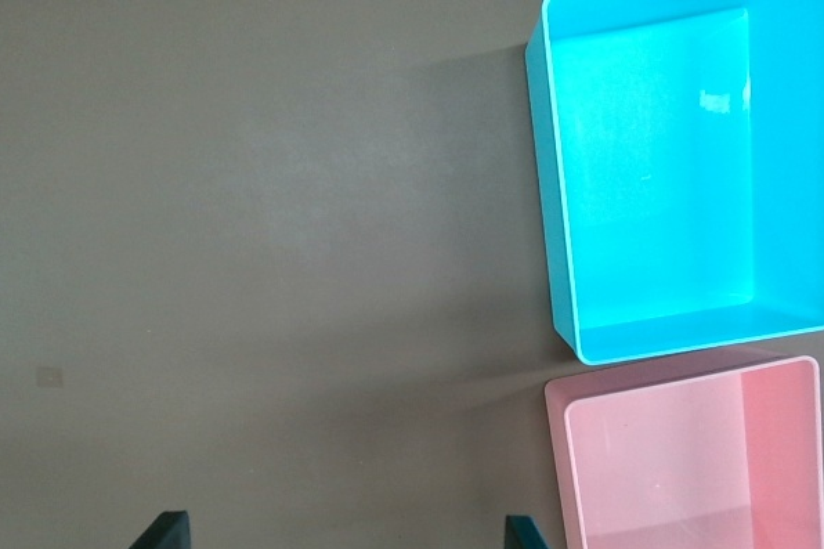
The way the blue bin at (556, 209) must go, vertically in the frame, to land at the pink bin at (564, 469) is down.
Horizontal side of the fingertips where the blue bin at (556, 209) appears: right
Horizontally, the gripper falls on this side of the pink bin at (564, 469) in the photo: left
